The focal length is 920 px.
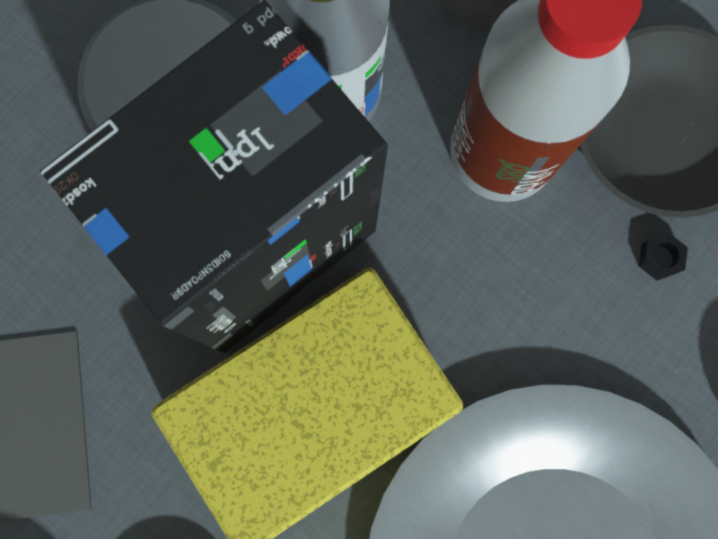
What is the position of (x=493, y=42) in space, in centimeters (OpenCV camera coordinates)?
(4.9, -8.2, 33.3)

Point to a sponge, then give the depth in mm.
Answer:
(306, 410), 393 mm

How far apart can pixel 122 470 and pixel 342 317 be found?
12.9 cm

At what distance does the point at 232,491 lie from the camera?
1.271ft

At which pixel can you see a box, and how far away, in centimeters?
(228, 181), 29.6 centimeters

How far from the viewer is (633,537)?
16.61 inches

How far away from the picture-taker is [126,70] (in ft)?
1.380

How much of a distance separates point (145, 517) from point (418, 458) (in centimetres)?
12.9

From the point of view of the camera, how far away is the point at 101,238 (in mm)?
293

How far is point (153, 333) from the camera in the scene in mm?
438

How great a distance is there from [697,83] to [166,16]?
0.850ft

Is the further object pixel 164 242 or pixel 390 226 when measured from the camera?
pixel 390 226

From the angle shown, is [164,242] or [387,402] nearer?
[164,242]

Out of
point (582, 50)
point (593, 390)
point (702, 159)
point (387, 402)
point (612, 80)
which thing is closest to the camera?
point (582, 50)

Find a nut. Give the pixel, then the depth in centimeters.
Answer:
(674, 250), 44.0 centimeters

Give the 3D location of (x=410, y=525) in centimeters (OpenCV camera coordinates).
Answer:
(2.3, 11.5, 41.4)

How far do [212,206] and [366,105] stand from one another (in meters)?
0.150

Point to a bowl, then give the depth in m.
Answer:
(663, 125), 0.452 m

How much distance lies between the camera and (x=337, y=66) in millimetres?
359

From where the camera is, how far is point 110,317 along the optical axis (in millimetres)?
439

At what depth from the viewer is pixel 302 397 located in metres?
0.393
